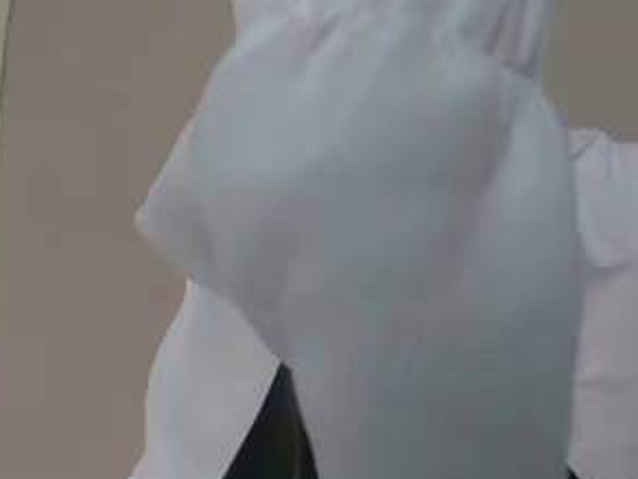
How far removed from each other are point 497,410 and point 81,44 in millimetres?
392

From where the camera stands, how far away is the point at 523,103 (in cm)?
7.0

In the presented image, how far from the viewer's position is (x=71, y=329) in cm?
30.3

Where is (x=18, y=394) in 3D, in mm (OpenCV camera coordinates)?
(-106, 54, 292)

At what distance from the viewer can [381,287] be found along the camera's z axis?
66 millimetres

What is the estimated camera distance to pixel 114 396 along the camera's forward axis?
0.282 metres

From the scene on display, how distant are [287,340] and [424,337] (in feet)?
0.036

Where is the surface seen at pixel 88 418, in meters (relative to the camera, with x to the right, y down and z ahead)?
(-0.077, 0.060, 0.280)

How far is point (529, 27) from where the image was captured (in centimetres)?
7.4

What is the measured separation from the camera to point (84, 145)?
1.205ft

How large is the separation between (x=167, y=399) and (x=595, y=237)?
140 mm

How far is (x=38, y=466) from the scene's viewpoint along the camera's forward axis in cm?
27.5

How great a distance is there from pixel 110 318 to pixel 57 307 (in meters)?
0.024

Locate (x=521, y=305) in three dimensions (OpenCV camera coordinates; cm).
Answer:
(1.5, 0.5, 6.7)

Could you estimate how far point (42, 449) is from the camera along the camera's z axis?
0.278 m

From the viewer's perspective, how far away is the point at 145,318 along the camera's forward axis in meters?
0.297
